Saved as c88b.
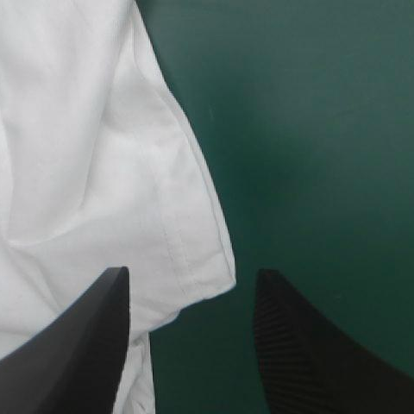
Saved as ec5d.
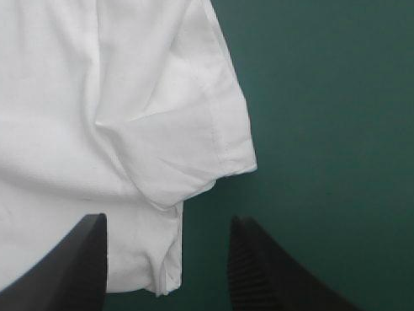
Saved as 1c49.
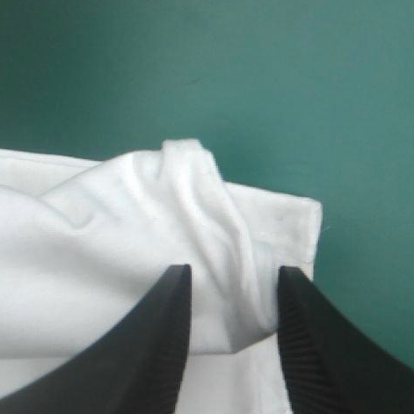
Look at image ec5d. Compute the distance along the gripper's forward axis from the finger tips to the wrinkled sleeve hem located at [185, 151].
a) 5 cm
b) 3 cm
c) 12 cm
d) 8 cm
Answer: c
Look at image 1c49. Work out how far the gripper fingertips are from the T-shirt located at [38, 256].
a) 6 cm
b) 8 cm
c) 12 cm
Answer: a
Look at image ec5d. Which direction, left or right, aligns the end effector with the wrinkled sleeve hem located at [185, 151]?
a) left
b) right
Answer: b
